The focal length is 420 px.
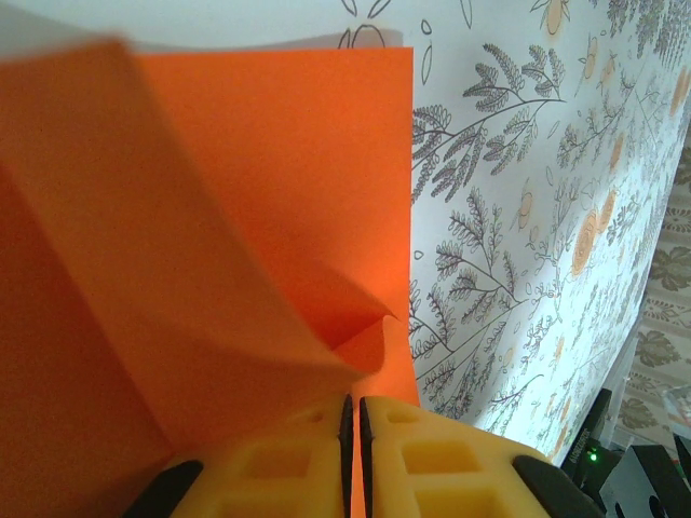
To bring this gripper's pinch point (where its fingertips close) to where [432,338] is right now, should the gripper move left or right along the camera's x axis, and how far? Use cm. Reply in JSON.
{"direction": "right", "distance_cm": 2.3}

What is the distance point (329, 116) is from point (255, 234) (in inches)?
0.91

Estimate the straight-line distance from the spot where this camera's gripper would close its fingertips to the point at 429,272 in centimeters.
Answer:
4.1

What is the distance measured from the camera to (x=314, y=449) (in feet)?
0.217

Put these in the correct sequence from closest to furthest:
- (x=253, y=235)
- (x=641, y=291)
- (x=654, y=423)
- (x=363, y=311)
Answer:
(x=253, y=235), (x=363, y=311), (x=641, y=291), (x=654, y=423)

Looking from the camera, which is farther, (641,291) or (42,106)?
(641,291)

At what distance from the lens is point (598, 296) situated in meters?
0.309

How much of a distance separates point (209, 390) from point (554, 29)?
14.4 cm

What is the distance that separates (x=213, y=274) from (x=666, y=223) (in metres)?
0.665

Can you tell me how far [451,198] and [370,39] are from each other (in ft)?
0.160

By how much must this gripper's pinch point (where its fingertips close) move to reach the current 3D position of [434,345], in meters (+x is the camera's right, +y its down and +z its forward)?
(0.024, -0.009, 0.032)

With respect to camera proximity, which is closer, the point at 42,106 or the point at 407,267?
the point at 42,106

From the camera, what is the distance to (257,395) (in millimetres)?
74

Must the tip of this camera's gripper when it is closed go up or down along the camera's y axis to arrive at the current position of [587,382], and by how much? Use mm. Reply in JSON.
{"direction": "down", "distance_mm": 79}

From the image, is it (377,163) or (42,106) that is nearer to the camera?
(42,106)

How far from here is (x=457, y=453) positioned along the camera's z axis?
0.069 metres

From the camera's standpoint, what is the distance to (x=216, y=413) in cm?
6.9

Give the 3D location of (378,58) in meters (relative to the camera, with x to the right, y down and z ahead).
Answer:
(0.005, -0.036, 0.074)

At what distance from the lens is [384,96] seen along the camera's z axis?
77mm

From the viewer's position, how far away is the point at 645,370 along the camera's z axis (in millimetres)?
651

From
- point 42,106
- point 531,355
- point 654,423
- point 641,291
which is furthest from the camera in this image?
point 654,423

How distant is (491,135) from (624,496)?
0.115 meters

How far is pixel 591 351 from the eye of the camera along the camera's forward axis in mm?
348

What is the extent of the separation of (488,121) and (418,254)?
0.143 feet

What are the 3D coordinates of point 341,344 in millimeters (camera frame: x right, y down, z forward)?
(-2, 18, 89)

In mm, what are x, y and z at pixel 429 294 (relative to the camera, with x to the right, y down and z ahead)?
(22, 9, 115)

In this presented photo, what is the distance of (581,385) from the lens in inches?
14.22
